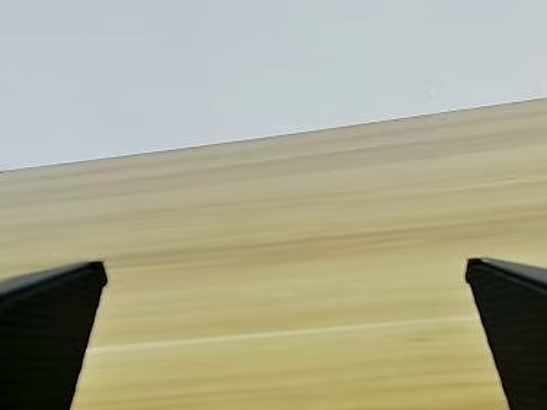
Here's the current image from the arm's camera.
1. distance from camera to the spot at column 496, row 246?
25.6 cm
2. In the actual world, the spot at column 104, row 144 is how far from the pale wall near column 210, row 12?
21.0 cm
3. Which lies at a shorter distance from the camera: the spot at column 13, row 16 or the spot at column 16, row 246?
the spot at column 16, row 246
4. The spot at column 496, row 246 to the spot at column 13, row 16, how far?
56.8 cm
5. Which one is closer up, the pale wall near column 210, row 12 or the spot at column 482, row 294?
the spot at column 482, row 294
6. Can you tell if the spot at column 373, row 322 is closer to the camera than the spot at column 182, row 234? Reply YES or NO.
YES
